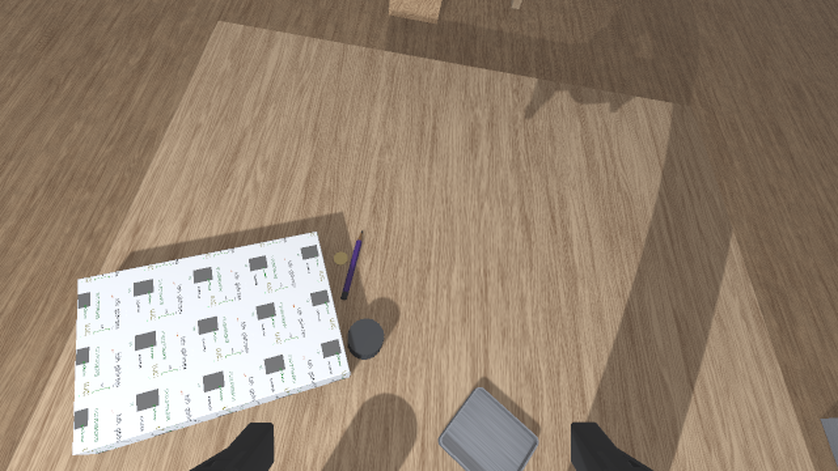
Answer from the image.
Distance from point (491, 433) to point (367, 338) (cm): 18.6 cm
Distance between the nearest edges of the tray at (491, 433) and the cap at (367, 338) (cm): 11.7 cm
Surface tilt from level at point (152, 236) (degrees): 0 degrees
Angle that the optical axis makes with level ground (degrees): 61 degrees
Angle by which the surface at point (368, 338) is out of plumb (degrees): 90 degrees
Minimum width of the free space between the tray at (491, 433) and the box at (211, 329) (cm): 12.5 cm
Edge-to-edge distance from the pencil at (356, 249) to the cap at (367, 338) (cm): 3.7 cm
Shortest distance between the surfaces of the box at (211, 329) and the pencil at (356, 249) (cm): 1.1 cm
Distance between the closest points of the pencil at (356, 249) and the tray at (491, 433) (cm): 19.3 cm
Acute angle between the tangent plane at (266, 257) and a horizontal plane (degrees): 0 degrees
